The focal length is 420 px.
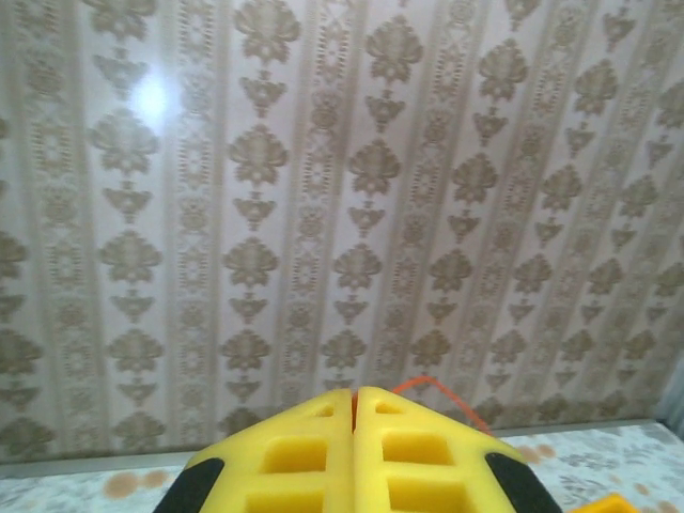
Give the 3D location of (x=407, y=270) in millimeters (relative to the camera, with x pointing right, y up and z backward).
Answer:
(88, -19, -589)

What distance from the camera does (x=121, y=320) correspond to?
20.59 inches

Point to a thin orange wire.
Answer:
(425, 378)

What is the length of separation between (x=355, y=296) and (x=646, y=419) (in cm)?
70.7

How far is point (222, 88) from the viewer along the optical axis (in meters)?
0.447

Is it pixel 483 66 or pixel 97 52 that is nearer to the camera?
pixel 97 52

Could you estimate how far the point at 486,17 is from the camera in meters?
0.477

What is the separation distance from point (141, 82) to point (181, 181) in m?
0.108

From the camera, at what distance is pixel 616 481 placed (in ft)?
2.178

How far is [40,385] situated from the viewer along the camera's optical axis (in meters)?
0.532

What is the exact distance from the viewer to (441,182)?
1.796ft

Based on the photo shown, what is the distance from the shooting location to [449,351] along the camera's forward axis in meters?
0.664

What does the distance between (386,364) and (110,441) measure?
0.415 m

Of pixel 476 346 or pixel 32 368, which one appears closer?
pixel 32 368

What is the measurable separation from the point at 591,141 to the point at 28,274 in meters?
0.738

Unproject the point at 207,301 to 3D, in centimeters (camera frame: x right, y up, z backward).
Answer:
(-17.9, -5.8, -54.0)

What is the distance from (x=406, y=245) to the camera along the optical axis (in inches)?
22.57

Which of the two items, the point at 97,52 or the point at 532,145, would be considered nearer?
the point at 97,52
